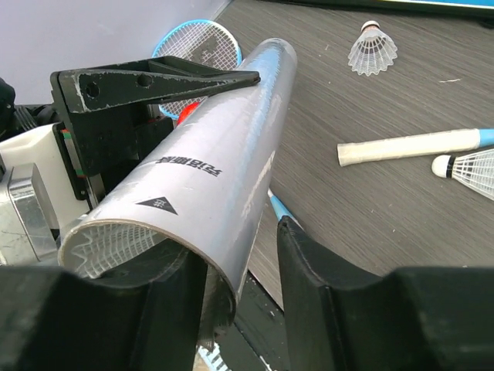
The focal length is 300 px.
### Work out how far left or right the racket handle near [464, 139] is from the claw.
Right: 253 mm.

### Work out how far left or right the shuttlecock near [373, 53] is from the claw.
Right: 181 mm.

### What forward advance puts the fingertips level with the racket handle near [464, 139]?
183 mm.

### What's the forward offset of the shuttlecock near [373, 53] from the fingertips along the tool axis?
340 mm.

